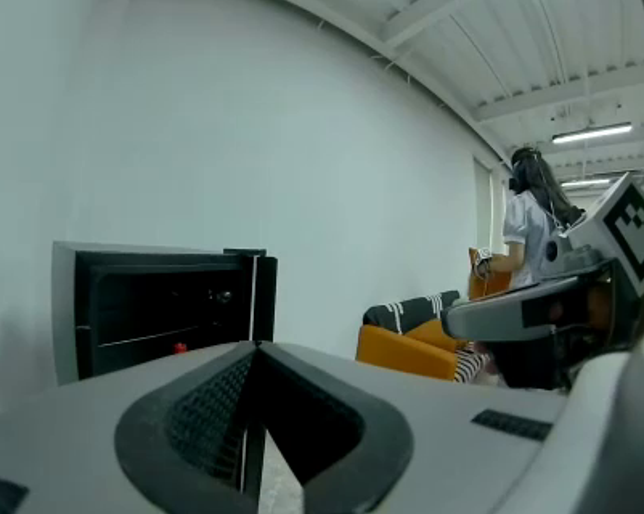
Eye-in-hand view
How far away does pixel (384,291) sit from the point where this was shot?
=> It's 1.95 metres away.
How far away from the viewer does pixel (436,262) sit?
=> Depth: 2.46 metres.
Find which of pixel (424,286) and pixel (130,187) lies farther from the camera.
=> Pixel (424,286) sits farther back.
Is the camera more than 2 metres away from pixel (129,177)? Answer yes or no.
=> no
